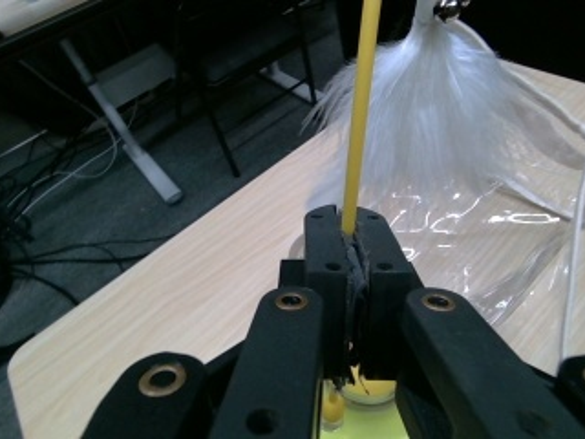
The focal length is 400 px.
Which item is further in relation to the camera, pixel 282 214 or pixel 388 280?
pixel 282 214

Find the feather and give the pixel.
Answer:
(452, 110)

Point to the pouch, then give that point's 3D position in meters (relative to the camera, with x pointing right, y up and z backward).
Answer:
(470, 240), at (0.197, -0.023, -0.429)

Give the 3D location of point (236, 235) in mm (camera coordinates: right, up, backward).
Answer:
(-71, -20, -513)

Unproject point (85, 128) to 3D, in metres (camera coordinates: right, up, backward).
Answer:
(-1.000, 0.438, -1.947)

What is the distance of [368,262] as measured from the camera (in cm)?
8.5

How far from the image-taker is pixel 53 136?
6.552ft

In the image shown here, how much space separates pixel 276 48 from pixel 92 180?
1.018 m

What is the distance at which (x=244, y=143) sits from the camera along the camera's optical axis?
5.523ft

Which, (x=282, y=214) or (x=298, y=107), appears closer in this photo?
(x=282, y=214)

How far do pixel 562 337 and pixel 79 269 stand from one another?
1.497 meters

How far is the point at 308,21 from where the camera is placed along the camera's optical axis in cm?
231.4

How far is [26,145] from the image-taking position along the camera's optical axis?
77.94 inches

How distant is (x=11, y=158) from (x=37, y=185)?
0.268 m

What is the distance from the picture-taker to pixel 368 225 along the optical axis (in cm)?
10.6

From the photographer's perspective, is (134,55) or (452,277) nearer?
(452,277)

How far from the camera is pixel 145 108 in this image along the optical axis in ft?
6.447

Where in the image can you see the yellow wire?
[362, 101]

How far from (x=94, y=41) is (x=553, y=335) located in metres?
1.909

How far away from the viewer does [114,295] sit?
0.493 meters
